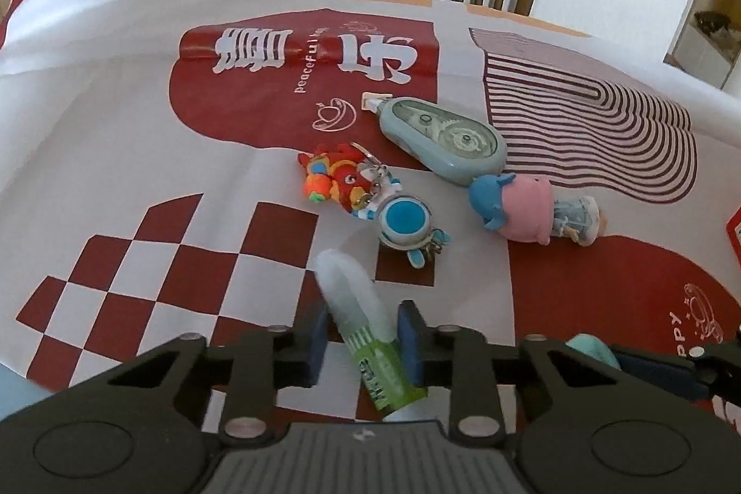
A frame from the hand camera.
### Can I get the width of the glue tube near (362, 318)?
0.7 inches

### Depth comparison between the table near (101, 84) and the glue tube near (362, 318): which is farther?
The table is deeper.

